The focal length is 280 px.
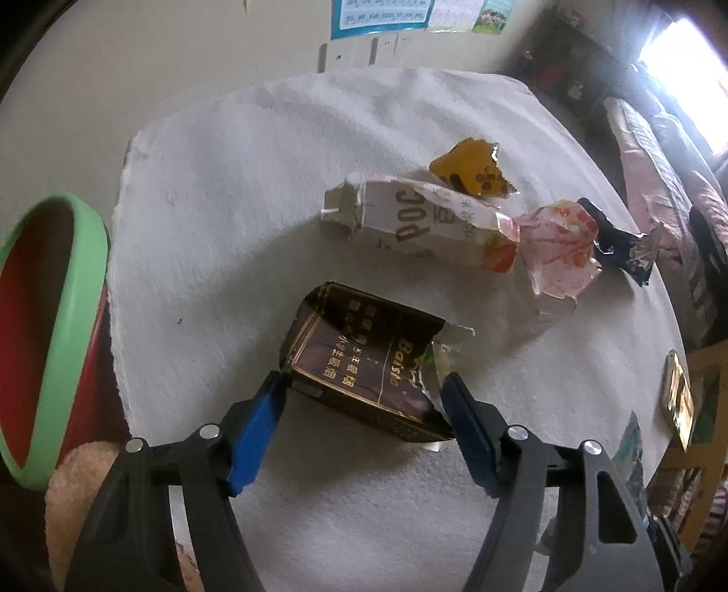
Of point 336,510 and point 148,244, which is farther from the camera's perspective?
point 148,244

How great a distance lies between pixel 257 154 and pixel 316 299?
0.128 m

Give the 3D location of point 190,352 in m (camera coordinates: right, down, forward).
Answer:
(-0.089, 0.022, 0.121)

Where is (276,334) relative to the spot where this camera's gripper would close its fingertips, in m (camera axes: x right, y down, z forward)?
(-0.043, -0.022, 0.001)

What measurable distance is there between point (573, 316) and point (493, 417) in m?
0.140

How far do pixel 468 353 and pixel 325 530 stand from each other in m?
0.119

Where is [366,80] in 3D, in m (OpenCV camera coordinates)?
(0.001, -0.233, 0.217)

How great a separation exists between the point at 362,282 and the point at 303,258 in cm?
3.4

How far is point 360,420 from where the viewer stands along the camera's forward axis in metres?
0.120

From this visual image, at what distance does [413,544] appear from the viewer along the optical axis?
0.346 feet

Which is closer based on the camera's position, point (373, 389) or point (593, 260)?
point (373, 389)

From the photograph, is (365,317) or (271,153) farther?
(271,153)

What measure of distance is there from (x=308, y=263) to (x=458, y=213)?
81 mm

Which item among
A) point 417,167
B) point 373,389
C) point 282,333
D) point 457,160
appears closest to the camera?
point 373,389

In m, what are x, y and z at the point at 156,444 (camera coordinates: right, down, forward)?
(-0.107, 0.070, 0.101)

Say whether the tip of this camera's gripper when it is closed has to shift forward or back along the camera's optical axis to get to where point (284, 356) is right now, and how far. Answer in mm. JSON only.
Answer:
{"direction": "back", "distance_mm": 23}

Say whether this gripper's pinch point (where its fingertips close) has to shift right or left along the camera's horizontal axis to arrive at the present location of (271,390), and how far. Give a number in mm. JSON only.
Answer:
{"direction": "left", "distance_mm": 34}

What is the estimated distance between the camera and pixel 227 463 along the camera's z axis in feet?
0.207

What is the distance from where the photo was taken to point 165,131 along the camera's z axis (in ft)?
0.553

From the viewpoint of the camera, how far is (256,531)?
3.82 inches

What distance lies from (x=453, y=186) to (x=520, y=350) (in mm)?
117

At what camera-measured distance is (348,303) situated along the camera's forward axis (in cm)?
12.1

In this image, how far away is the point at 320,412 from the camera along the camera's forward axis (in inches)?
4.85

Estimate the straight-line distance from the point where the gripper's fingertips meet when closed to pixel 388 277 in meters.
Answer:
0.057

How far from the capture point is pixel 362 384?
0.343ft

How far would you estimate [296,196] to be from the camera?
159 millimetres

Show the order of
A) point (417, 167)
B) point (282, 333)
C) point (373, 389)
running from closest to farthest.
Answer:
point (373, 389) → point (282, 333) → point (417, 167)
